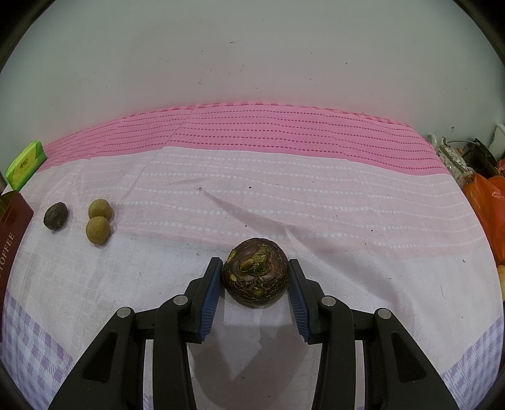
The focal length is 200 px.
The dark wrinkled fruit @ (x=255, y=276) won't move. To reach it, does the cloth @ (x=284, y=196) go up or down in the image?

down

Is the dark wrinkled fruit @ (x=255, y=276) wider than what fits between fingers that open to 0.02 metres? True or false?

true

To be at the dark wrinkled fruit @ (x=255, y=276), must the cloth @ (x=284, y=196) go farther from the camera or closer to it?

closer

